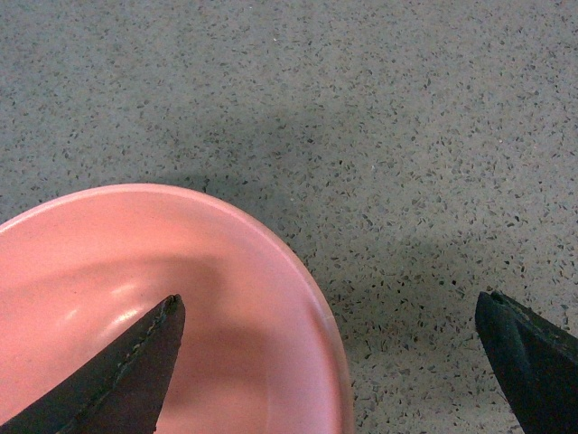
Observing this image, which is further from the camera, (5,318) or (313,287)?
(5,318)

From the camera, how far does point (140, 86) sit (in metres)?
0.20

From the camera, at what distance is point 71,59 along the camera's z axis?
21.5cm

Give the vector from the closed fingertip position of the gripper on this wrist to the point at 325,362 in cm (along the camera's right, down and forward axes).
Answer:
(0.2, 1.6, -0.3)

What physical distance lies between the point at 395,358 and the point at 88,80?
0.722 ft

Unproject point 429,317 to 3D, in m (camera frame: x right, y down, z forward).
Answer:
(0.058, 0.040, 0.149)

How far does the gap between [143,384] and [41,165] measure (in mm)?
162

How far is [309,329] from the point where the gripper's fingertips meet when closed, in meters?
0.01

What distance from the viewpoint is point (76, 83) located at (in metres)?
0.21

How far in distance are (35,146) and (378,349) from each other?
20.4cm

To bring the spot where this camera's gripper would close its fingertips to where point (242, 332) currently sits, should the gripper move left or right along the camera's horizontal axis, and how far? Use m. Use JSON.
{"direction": "left", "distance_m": 0.027}

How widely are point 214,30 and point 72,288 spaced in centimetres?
16.6

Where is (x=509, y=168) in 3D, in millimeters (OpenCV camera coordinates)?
(106, -25, 171)

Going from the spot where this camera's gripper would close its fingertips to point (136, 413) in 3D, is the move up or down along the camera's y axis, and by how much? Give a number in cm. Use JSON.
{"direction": "down", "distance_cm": 1.9}

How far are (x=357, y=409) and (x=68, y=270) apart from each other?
122 millimetres

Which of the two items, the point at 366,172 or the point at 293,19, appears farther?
the point at 293,19

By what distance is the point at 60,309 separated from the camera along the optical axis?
13.8cm

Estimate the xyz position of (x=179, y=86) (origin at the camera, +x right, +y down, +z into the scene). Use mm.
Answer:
(-62, -76, 202)

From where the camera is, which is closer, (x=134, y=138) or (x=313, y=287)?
(x=313, y=287)

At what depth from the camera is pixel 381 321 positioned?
150 millimetres

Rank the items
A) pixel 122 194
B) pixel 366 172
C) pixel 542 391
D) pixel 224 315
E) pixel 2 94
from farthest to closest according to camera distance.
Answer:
1. pixel 2 94
2. pixel 366 172
3. pixel 224 315
4. pixel 122 194
5. pixel 542 391

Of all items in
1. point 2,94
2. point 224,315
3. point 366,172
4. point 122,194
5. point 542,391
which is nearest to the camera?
point 542,391

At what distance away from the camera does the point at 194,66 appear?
206 millimetres

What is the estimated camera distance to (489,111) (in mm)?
183

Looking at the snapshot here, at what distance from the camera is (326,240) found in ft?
0.54

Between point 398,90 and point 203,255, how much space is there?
13.4 cm

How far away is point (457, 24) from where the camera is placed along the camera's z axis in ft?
0.67
